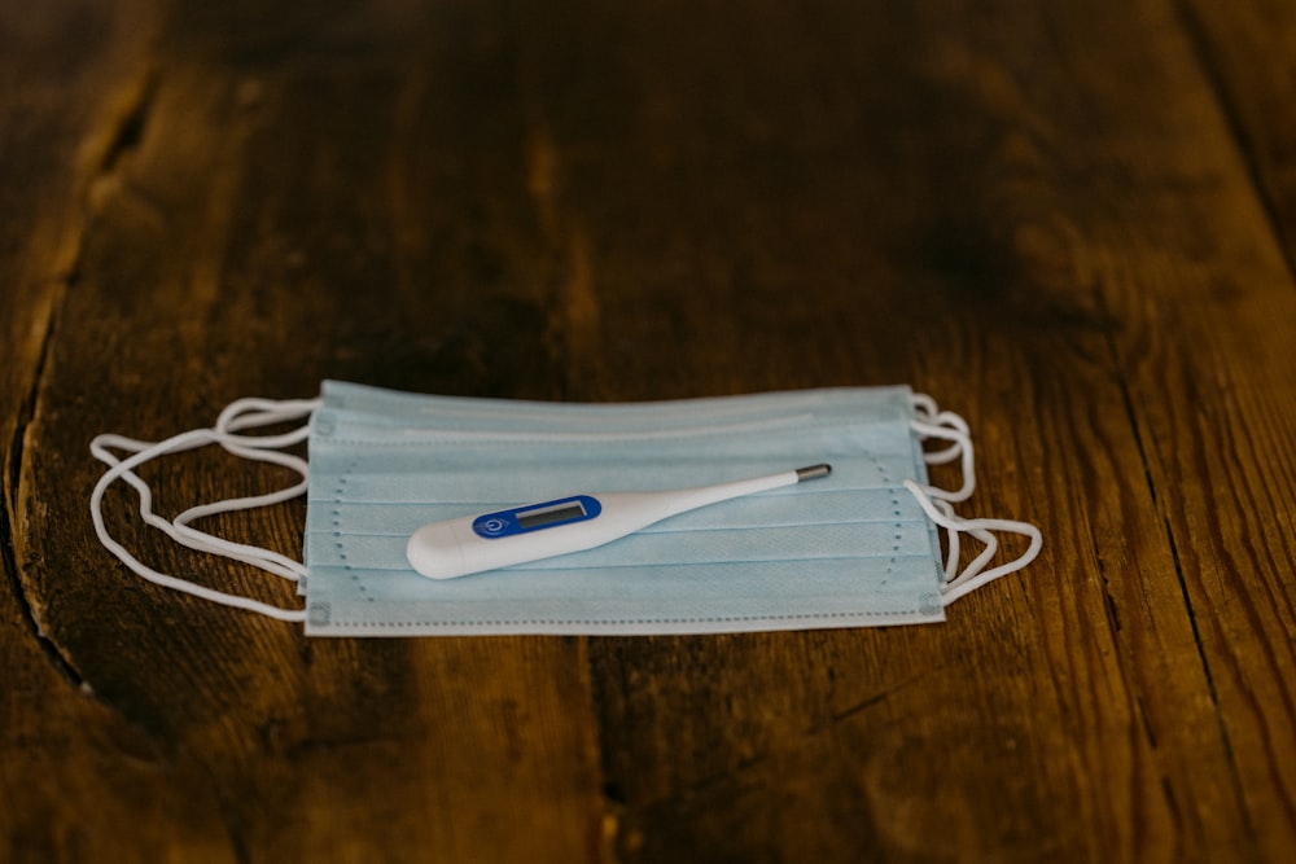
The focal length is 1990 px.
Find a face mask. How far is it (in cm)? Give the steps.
Location: (603, 447)
Endpoints: (91, 505), (1037, 531)
Span in the image = √((1037 - 91)² + (531 - 505)²) = 946 px
Real span ≈ 26.9 cm
Depth = focal length × real span / span in the image = 1990 × 26.9 / 946 = 56.6 cm
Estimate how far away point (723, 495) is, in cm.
56.4
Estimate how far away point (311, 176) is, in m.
0.684
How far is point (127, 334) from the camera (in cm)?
62.3
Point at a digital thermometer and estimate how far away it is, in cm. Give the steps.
Location: (565, 523)
Endpoints: (406, 555), (830, 469)
Span in the image = √((830 - 406)² + (555 - 469)²) = 433 px
Real span ≈ 11.8 cm
Depth = focal length × real span / span in the image = 1990 × 11.8 / 433 = 54.2 cm
